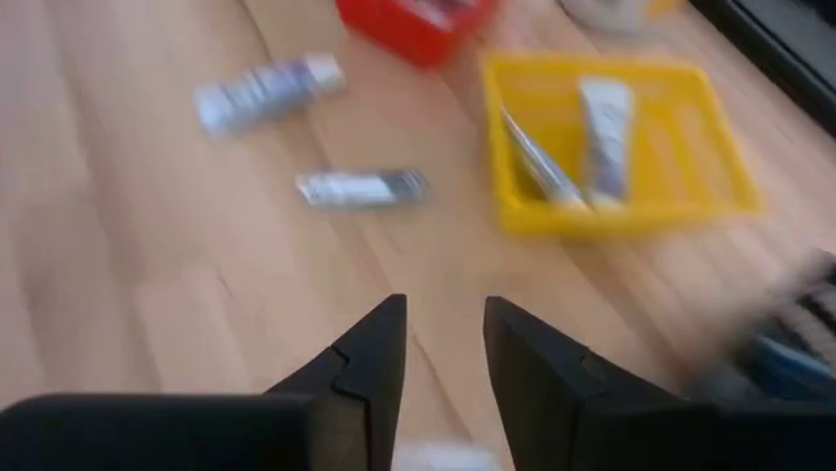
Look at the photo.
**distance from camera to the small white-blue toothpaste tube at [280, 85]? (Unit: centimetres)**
~29.2 centimeters

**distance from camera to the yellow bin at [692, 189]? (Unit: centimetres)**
~27.7 centimeters

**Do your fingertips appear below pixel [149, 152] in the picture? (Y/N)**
Y

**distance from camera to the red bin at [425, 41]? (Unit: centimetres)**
~30.5 centimeters

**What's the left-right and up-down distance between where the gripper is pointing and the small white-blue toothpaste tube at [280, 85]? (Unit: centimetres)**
10.4 centimeters left / 5.1 centimeters up

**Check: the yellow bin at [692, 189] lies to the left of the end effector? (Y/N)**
N

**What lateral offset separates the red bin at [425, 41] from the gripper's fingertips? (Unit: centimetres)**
0.3 centimeters left

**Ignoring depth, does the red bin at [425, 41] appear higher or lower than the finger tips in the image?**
higher

